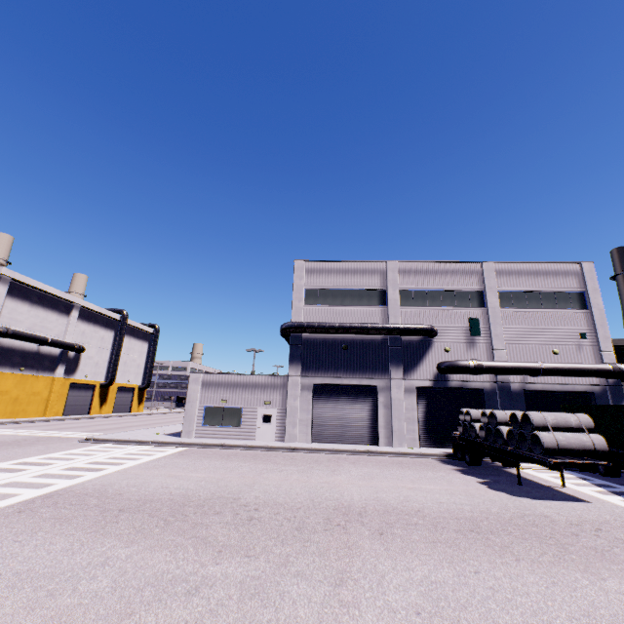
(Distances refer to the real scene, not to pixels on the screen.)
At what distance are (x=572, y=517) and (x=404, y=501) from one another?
5.18 metres

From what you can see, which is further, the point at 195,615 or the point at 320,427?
the point at 320,427

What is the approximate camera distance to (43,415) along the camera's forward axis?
128 feet

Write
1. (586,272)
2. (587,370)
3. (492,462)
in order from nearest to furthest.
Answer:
(492,462), (587,370), (586,272)

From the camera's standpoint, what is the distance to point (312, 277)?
27.2 m

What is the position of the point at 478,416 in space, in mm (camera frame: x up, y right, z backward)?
(-6042, 9582, -17984)

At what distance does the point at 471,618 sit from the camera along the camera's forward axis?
4.99 meters

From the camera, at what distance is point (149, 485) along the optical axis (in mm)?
11867

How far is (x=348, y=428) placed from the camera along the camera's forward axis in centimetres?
2389

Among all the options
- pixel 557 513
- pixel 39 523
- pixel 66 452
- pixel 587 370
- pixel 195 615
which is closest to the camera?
pixel 195 615

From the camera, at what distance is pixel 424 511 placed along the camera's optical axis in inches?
394

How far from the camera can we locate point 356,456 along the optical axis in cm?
1984

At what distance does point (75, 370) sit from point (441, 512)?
166ft

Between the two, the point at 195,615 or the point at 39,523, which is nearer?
the point at 195,615

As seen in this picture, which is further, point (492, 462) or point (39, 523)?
point (492, 462)

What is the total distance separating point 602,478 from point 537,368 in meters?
8.08

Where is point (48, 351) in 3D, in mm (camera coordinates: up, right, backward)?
(-5019, -33522, -39656)

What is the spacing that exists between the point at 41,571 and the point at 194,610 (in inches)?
132

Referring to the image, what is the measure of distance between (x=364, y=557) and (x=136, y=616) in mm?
4425

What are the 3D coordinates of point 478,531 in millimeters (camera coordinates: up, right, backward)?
(-5984, 4525, -8492)

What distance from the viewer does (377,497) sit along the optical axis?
444 inches

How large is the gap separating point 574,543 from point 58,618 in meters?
11.1

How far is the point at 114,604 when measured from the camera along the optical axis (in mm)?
5035
